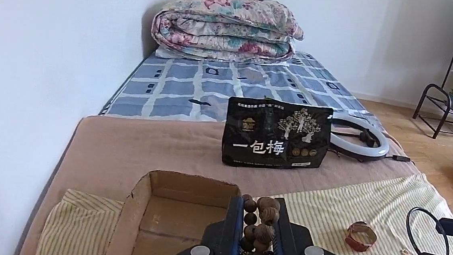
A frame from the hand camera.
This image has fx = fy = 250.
Q1. I'm wondering whether the black snack bag at (266,132) is less wide than 60 mm. Reply YES or NO.
A1. NO

Q2. Which object has the greater depth, the floral quilt at (199,27) or the striped cloth at (77,233)?
A2. the floral quilt

Q3. What is the distance between the camera and the clothes rack at (442,103)? Answer in mm.
A3. 1687 mm

